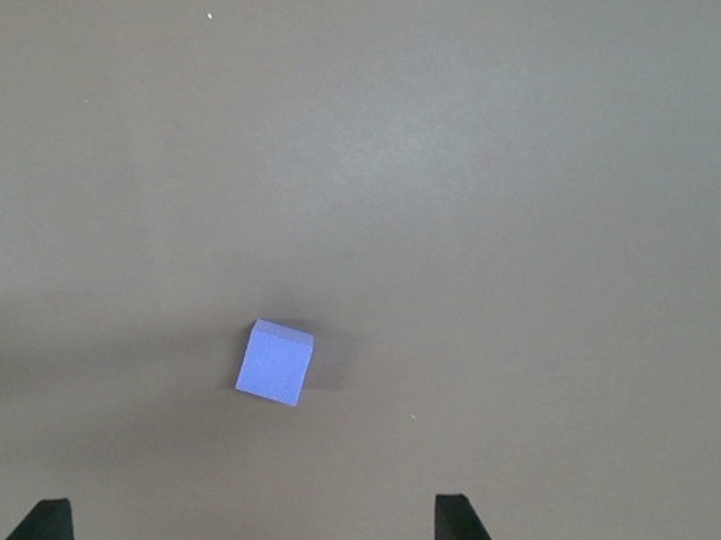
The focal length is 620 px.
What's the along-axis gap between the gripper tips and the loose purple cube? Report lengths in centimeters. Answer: 40.5 centimeters.
